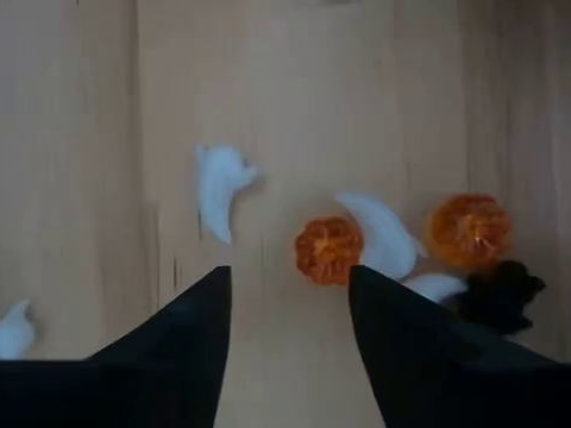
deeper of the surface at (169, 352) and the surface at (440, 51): The surface at (440, 51)
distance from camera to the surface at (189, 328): 6.8cm
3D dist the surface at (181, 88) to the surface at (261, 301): 8.3cm
